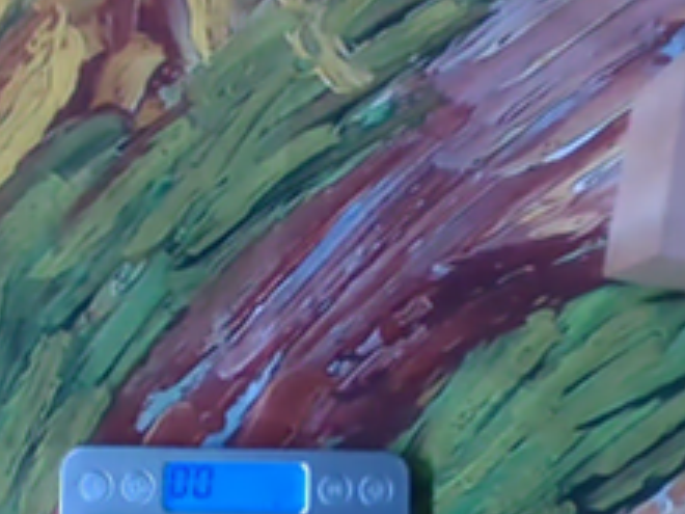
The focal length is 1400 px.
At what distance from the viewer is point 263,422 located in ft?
1.409

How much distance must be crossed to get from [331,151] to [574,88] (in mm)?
79

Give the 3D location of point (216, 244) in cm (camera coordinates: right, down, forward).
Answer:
(-3.9, -0.4, 43.6)

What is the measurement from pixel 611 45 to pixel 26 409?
0.705ft

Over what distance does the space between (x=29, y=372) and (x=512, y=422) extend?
150 millimetres

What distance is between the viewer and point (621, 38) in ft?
1.477

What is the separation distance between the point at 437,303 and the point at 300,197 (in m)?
0.054

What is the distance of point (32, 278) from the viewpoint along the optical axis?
43.1 centimetres

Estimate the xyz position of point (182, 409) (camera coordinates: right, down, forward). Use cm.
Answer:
(-4.9, 4.7, 42.9)

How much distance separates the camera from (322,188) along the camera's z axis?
17.32 inches

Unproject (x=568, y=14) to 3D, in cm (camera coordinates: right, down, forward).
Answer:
(7.1, -7.6, 45.0)

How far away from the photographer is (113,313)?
1.416ft

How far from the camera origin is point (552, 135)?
44.5cm

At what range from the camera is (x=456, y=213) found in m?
0.440

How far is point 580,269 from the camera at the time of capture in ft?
1.447

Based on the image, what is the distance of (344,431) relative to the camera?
1.414 feet

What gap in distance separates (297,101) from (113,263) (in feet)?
0.250

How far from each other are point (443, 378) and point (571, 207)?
67mm
